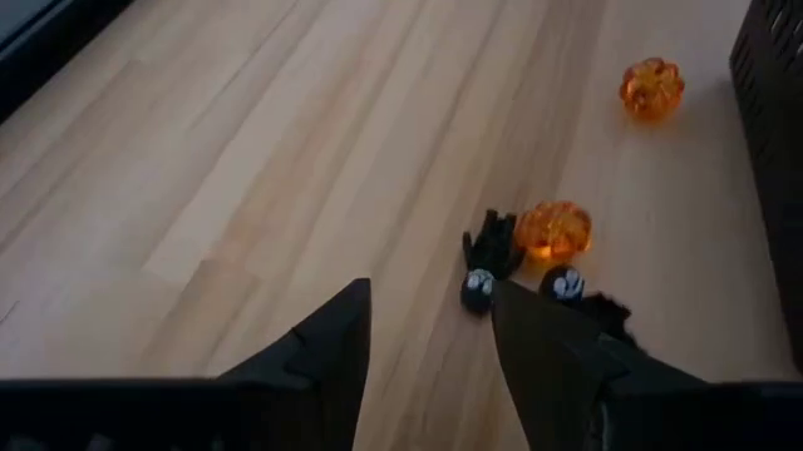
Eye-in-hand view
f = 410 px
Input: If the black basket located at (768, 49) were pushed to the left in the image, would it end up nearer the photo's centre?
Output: yes
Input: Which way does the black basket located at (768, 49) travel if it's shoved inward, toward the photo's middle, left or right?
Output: left
